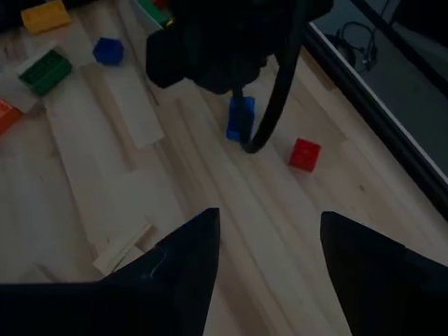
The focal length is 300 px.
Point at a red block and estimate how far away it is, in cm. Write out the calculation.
Location: (305, 150)
Opposite edges: (300, 168), (309, 142)
Size in pixels = √((309 − 300)² + (168 − 142)²) = 28 px
Actual size ≈ 3.4 cm
Depth = focal length × actual size ÷ size in pixels = 300 × 3.4 ÷ 28 = 36.4 cm
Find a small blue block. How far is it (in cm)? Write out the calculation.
Location: (108, 50)
Opposite edges: (106, 65), (110, 38)
Size in pixels = √((110 − 106)² + (65 − 38)²) = 27 px
Actual size ≈ 4.0 cm
Depth = focal length × actual size ÷ size in pixels = 300 × 4.0 ÷ 27 = 44.4 cm
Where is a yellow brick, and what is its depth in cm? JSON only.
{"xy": [47, 17], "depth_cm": 47.5}
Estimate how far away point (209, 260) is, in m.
0.088
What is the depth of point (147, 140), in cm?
40.8
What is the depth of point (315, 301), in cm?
32.9
